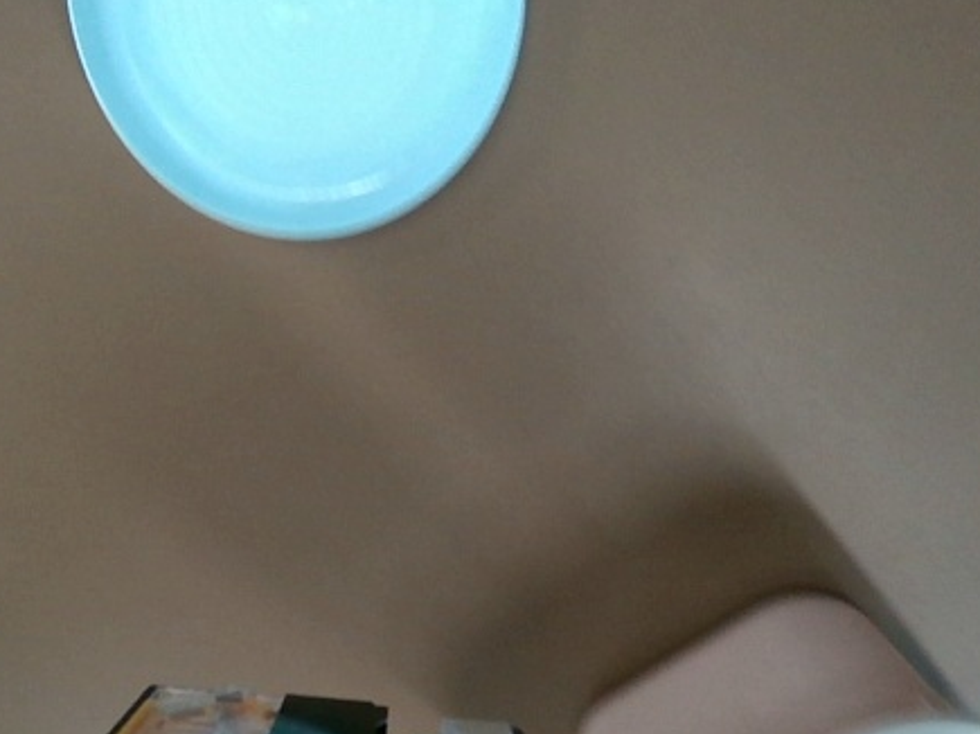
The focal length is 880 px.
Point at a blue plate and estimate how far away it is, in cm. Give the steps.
Position in the image: (303, 91)
Opposite edges: (98, 94), (503, 94)
Size in pixels = 503 - 98 = 405 px
Physical size: about 17.1 cm
Distance from the camera = focal length * physical size / size in pixels = 880 * 17.1 / 405 = 37.2 cm
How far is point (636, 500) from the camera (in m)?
0.477
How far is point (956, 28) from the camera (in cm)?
36.0
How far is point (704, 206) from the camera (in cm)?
39.7
